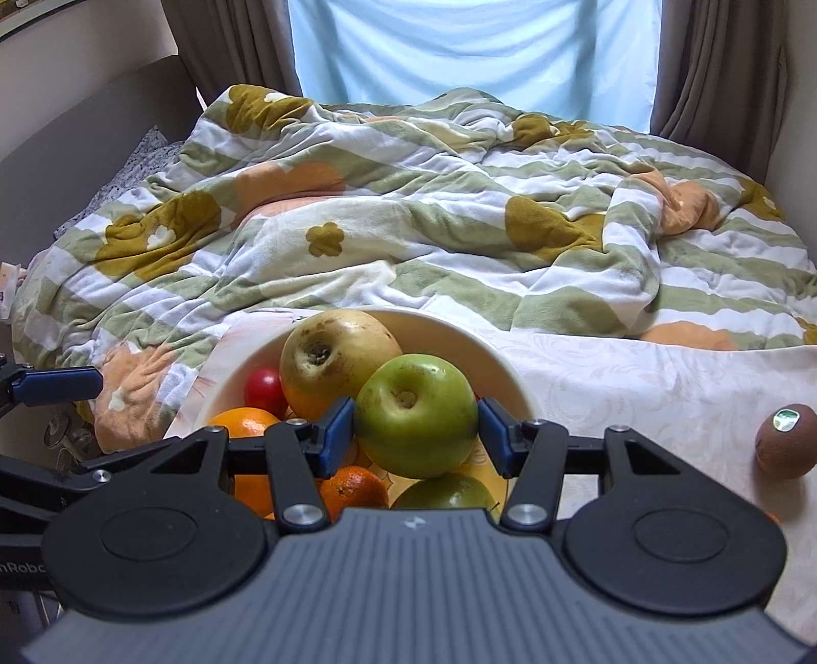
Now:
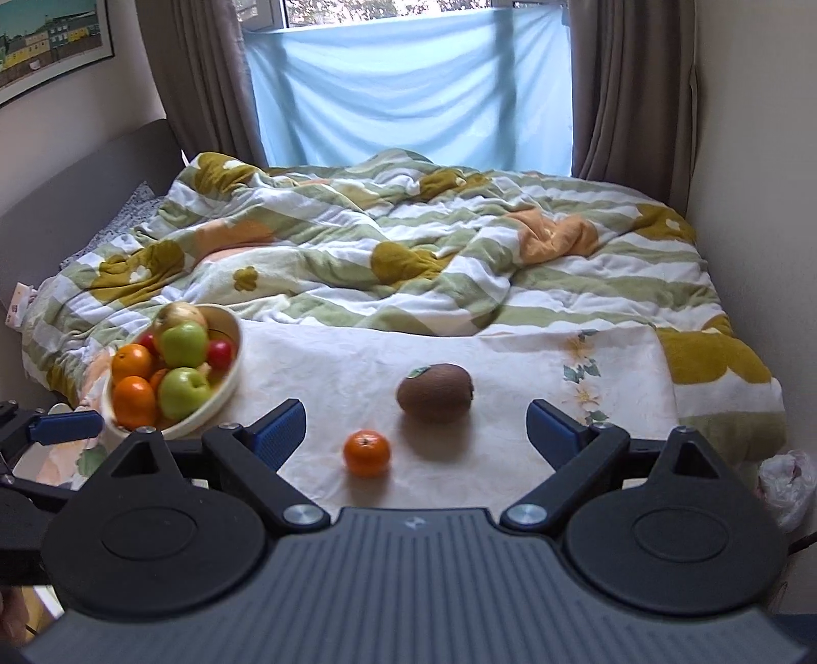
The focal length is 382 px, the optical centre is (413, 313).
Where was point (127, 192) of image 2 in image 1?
[134, 139]
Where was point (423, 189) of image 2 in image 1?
[516, 135]
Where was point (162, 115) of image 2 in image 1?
[174, 51]
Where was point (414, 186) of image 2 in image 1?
[507, 130]
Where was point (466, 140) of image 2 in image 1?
[539, 85]
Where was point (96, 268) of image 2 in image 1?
[101, 234]
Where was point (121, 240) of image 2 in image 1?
[132, 196]
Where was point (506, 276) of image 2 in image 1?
[655, 249]
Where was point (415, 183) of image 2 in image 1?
[507, 127]
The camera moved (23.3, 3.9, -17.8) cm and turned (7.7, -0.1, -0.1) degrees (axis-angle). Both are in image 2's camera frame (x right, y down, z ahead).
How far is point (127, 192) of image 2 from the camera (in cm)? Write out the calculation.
In image 1: (134, 139)
Lens distortion: too large to triangulate
Estimated depth ≈ 116.1 cm
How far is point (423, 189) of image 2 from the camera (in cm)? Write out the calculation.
In image 1: (516, 135)
Lens distortion: too large to triangulate
Estimated depth ≈ 109.0 cm
